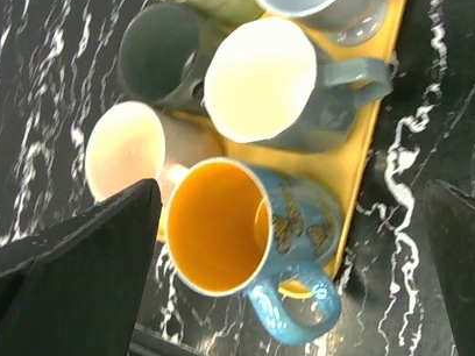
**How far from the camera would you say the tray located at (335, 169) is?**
0.38 m

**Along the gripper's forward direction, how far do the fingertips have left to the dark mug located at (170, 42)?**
0.25 m

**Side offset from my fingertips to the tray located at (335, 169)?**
Right: 0.04 m

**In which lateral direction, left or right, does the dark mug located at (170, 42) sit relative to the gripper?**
Left

